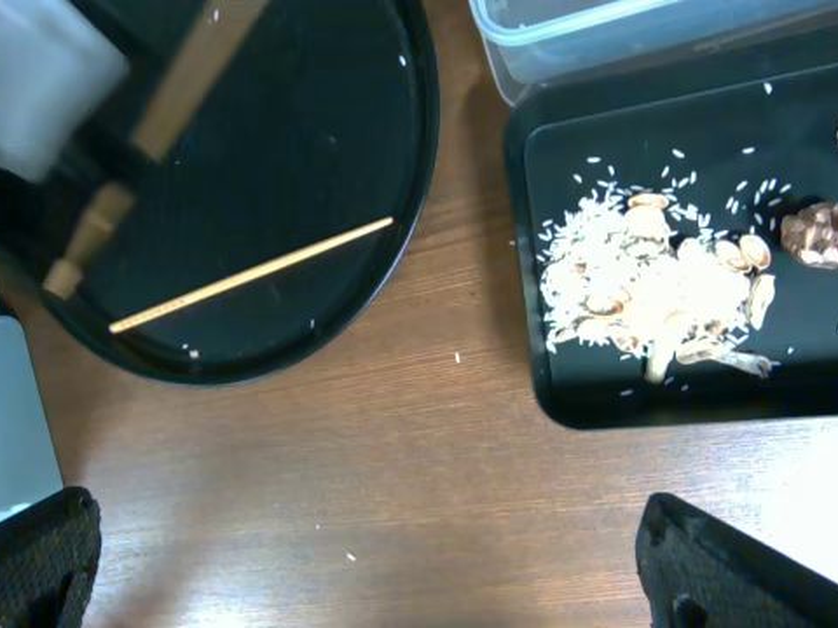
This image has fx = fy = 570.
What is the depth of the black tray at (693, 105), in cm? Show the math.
Real size ~ 19.8 cm
Edge pixels: (715, 57), (735, 419)
Size in the image = sqrt((735 - 715)**2 + (419 - 57)**2) = 363 px
Distance from the camera = focal length * real size / size in the image = 570 * 19.8 / 363 = 31.1 cm
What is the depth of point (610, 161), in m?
0.331
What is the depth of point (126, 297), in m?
0.442
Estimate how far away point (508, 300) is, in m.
0.356
